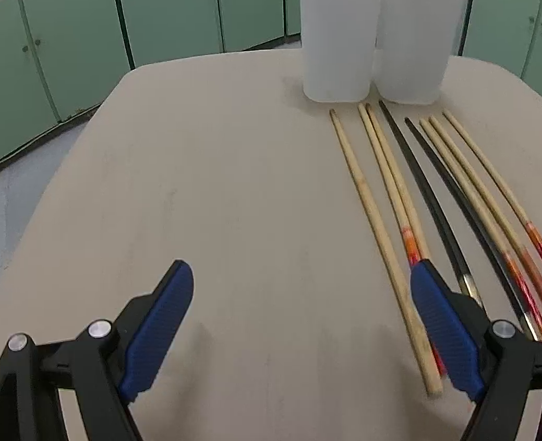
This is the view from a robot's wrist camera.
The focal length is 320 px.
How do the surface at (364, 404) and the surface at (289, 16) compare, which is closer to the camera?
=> The surface at (364, 404)
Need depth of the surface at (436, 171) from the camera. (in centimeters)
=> 21.4 centimetres
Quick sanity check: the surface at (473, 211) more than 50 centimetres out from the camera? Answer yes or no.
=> No
